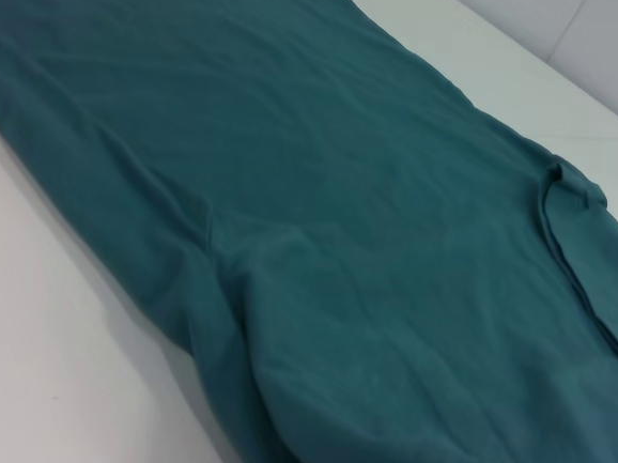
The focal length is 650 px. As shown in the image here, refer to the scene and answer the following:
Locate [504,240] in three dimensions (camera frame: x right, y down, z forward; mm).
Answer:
(134, 6, 450)

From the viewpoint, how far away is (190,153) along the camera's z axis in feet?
1.26

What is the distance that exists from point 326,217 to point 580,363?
0.537 ft

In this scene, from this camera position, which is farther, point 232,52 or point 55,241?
point 232,52

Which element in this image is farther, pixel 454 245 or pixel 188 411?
pixel 454 245

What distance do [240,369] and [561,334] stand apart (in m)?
0.21

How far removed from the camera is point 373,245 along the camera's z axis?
1.246 ft

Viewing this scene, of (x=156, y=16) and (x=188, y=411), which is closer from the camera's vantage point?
(x=188, y=411)

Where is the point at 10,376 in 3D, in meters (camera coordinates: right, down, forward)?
(-0.104, 0.051, 0.229)

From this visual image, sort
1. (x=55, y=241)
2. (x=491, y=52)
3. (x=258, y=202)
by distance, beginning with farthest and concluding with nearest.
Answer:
(x=491, y=52) → (x=258, y=202) → (x=55, y=241)

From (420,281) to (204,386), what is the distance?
0.16 m

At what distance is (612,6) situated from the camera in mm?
882

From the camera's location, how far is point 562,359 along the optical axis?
36.2cm

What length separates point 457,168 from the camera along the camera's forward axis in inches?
20.32

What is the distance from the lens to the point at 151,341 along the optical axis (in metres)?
0.27

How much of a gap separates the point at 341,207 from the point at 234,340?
152 millimetres

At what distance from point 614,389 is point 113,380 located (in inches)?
10.51

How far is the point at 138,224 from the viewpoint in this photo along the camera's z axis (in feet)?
1.03

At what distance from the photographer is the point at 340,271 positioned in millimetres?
346

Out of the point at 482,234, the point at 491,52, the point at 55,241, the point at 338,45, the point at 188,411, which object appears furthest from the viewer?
the point at 491,52

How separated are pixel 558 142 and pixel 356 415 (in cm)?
50.9

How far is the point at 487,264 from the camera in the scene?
0.41m

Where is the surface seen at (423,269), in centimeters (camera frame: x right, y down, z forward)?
(6.7, 2.2, 38.0)
